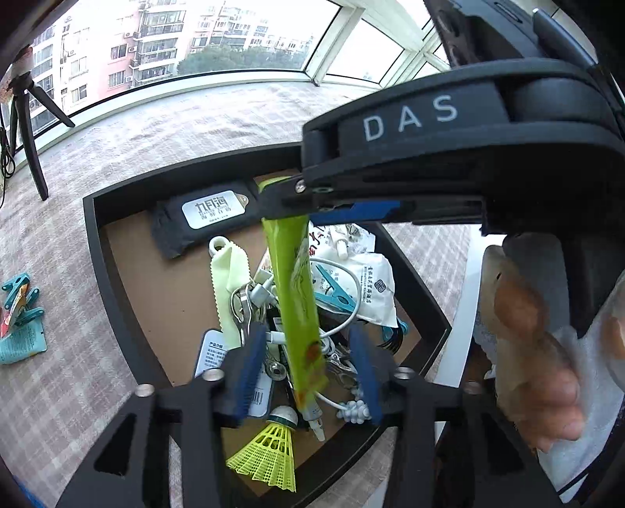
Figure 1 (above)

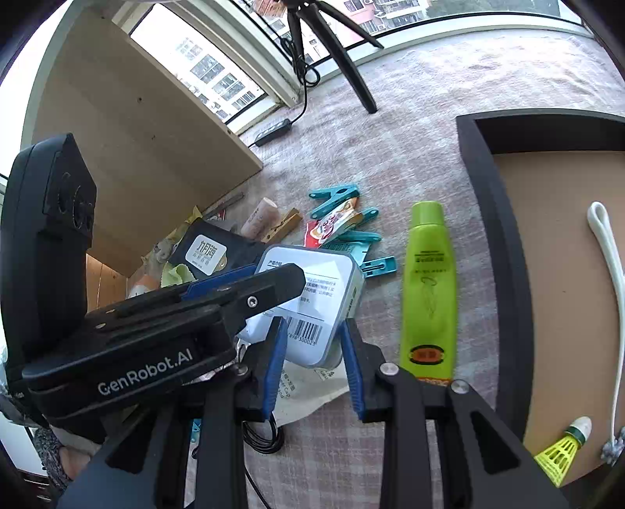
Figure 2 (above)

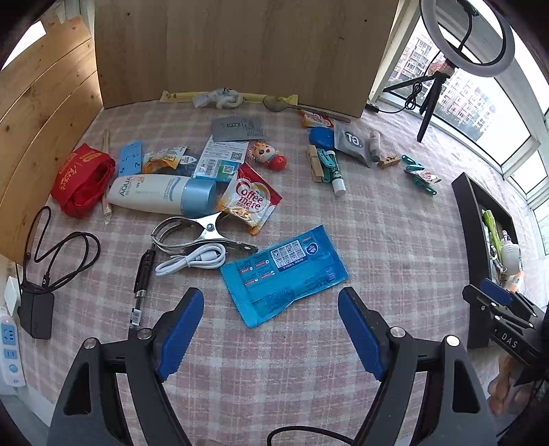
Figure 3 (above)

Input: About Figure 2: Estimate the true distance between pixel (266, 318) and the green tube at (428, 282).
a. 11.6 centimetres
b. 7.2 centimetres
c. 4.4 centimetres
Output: a.
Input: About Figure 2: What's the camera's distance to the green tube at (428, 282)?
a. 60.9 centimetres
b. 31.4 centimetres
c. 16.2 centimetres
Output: c.
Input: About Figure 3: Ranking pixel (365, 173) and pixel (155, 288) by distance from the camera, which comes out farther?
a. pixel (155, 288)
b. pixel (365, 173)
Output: b.
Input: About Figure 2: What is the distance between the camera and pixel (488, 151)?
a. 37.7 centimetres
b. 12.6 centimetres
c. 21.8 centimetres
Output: b.
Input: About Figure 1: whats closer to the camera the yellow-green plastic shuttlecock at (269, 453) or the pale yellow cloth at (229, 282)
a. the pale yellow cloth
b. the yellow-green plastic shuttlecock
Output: b.
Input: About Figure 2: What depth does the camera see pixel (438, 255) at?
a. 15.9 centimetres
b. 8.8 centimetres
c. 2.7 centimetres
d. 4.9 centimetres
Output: a.
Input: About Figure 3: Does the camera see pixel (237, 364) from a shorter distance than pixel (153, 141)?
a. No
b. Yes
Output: b.
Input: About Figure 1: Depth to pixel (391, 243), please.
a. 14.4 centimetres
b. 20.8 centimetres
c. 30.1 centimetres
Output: c.
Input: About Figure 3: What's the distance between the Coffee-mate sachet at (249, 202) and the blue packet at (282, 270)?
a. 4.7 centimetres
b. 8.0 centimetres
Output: b.
